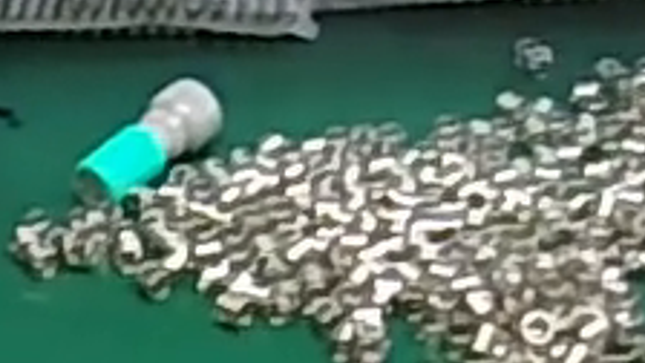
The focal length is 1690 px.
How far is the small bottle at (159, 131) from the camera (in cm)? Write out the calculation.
Edges: (96, 195), (213, 91)
Real span ~ 5.7 cm
Span in pixels = sqrt((213 - 96)**2 + (195 - 91)**2) = 157 px
Depth = focal length * real span / span in pixels = 1690 * 5.7 / 157 = 61.4 cm
